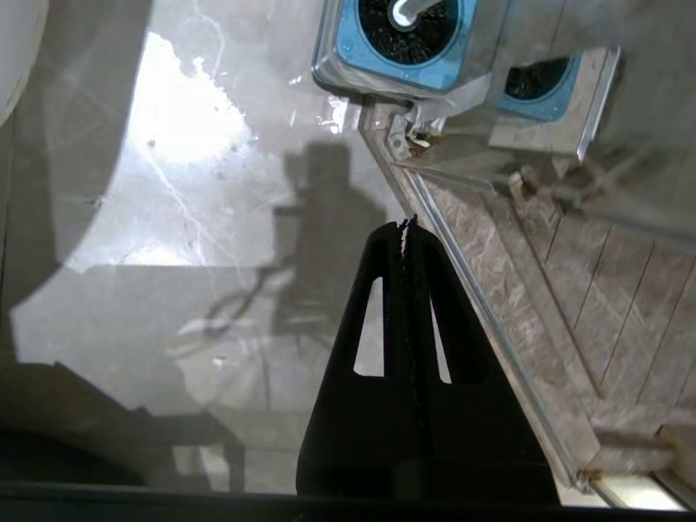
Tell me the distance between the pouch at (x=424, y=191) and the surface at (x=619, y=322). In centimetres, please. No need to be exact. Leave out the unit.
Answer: Not in view
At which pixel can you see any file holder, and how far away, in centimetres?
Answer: Not in view
